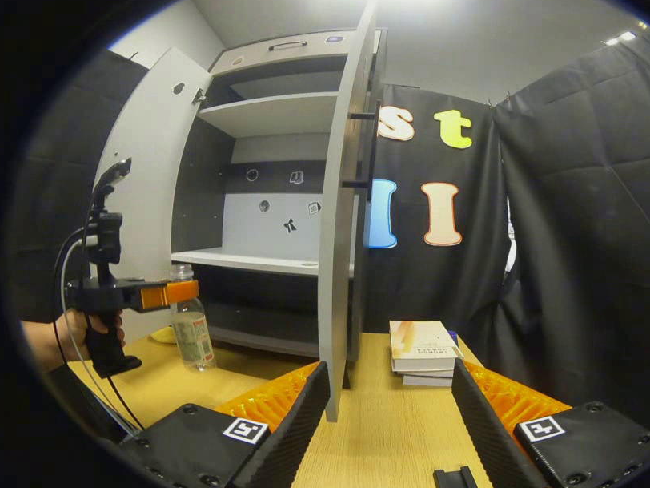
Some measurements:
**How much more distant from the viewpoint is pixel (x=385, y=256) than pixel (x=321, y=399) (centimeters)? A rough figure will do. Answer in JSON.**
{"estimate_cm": 84}

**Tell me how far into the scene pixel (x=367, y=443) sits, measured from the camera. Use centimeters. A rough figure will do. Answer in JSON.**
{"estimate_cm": 34}

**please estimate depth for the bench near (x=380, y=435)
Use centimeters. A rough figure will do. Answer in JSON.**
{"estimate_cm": 36}

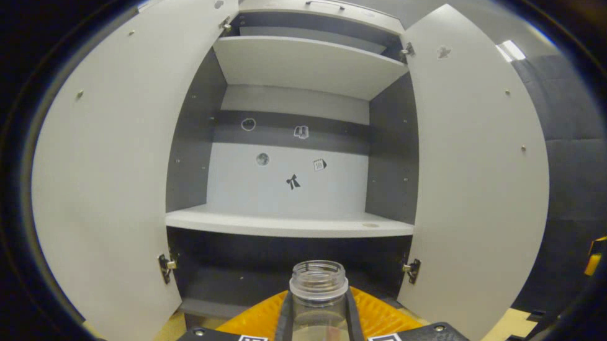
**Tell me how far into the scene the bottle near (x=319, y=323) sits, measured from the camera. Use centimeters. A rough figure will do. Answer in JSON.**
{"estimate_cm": 10}

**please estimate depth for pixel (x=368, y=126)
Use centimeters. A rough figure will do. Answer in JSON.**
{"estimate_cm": 67}

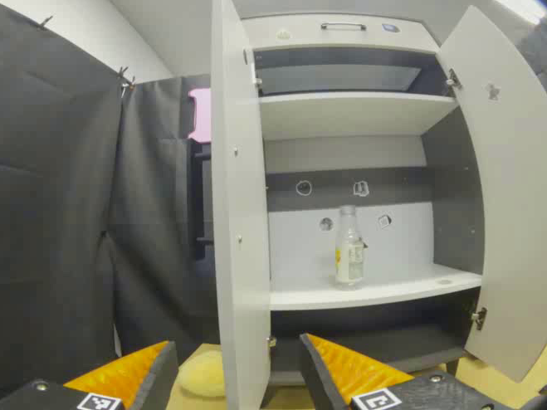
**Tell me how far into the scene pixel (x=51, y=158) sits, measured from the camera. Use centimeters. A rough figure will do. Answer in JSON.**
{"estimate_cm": 68}

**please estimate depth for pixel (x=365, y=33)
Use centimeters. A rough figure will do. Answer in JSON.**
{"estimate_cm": 50}

